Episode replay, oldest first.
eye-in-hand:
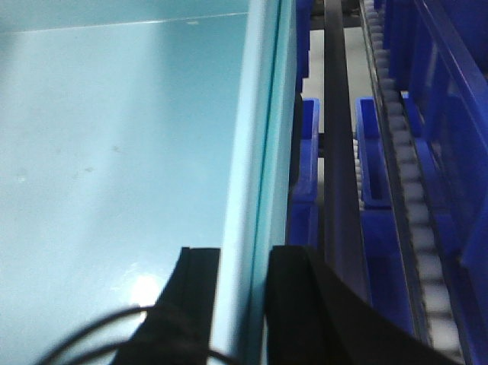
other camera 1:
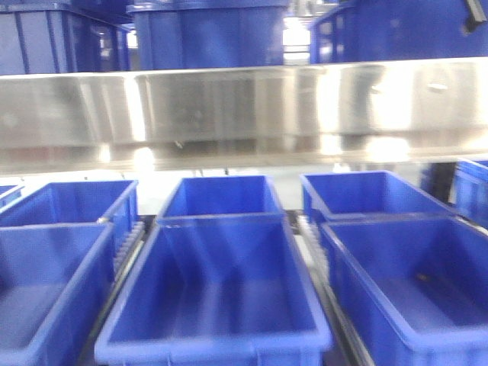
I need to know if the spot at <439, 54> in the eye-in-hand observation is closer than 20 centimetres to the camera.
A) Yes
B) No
B) No

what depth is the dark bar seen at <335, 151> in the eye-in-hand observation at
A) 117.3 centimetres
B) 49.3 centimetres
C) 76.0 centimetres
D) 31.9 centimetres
B) 49.3 centimetres

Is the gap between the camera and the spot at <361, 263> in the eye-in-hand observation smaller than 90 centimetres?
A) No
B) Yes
B) Yes

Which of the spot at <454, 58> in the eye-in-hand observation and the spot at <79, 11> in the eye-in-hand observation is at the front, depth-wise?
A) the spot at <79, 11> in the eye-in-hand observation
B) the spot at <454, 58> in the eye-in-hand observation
A) the spot at <79, 11> in the eye-in-hand observation

